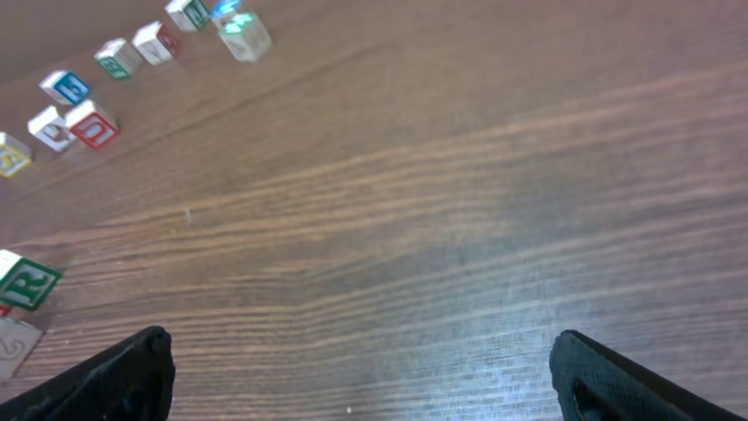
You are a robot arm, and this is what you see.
gripper tip distance to the green-printed cube at 29,280: 28.9 cm
